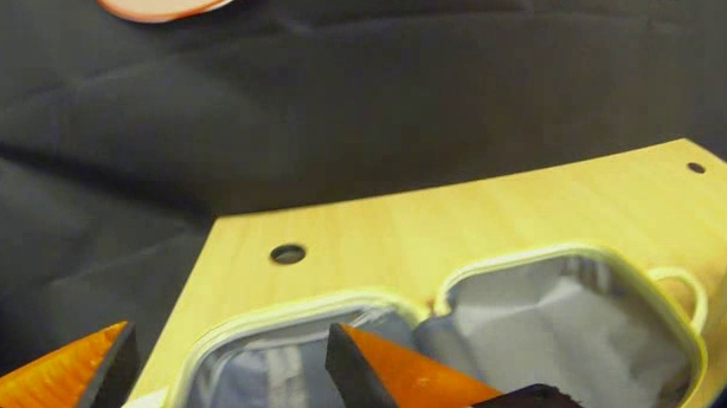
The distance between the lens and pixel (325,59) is 0.52 m.
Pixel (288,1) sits 0.46 m from the camera.
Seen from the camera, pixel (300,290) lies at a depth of 0.51 m.
